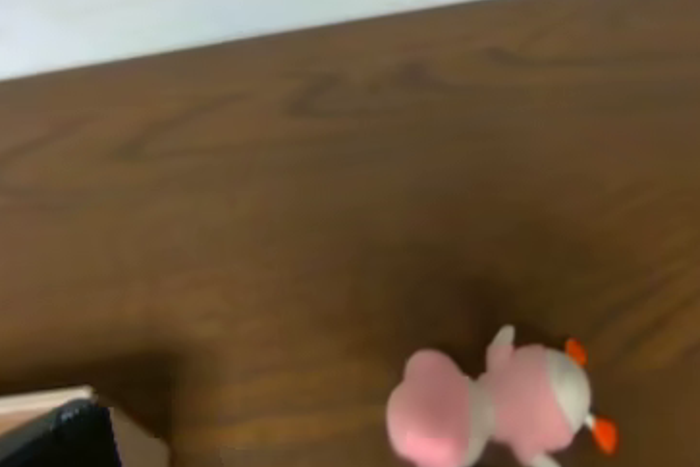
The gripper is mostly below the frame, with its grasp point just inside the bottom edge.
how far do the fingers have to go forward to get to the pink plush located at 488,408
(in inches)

7.2 in

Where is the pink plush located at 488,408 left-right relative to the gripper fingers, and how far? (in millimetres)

right: 44 mm

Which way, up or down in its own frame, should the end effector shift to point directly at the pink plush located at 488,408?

down

